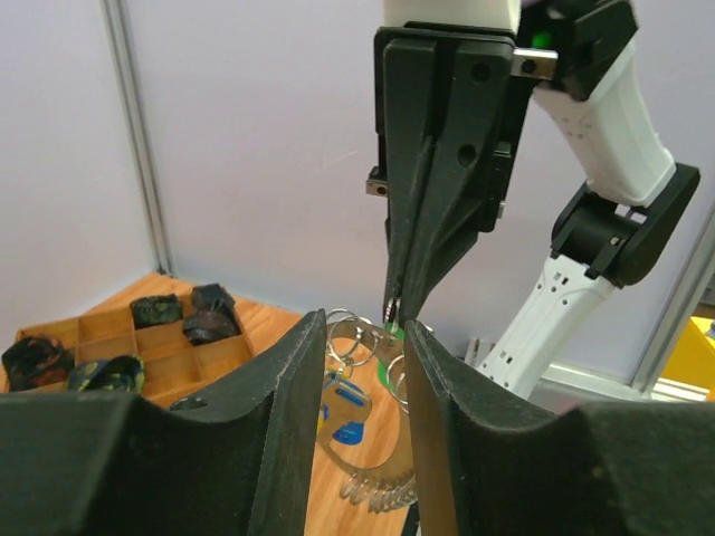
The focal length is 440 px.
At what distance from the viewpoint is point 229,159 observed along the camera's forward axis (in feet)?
2.802

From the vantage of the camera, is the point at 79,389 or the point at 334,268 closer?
the point at 79,389

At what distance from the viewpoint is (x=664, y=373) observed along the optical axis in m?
1.200

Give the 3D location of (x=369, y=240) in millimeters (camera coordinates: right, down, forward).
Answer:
(9, -59, 829)

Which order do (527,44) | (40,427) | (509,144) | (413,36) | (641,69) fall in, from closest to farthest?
(40,427)
(413,36)
(509,144)
(527,44)
(641,69)

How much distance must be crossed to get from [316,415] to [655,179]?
41.8cm

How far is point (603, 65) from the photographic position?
0.283 meters

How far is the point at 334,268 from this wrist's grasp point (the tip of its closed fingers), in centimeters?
73.9

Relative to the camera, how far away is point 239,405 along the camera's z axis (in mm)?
71

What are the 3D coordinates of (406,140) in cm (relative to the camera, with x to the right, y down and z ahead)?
(1.8, -5.8, 19.3)

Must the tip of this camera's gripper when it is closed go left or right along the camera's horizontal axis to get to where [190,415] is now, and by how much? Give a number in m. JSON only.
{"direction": "left", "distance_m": 0.022}

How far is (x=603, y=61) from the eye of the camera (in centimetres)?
27.6

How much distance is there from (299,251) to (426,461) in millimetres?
823

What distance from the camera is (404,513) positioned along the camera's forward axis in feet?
1.777

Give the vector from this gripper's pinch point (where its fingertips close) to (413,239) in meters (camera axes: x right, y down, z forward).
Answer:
(0.023, -0.033, 0.047)

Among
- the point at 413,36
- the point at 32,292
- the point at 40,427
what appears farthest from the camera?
the point at 32,292

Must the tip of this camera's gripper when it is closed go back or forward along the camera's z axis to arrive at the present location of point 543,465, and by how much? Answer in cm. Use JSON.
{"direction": "back", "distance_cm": 10.9}

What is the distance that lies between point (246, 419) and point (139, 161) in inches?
39.17

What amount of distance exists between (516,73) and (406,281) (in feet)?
0.337

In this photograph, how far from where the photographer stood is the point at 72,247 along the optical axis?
0.818 m

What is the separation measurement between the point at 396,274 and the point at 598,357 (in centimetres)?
72.1

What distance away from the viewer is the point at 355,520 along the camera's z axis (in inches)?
20.80

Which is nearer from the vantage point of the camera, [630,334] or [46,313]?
[630,334]

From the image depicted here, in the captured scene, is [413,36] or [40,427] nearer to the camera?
[40,427]

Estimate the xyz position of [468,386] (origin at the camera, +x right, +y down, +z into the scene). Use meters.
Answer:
(0.021, 0.023, 0.086)

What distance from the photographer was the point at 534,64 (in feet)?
0.602

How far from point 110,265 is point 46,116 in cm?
30.8
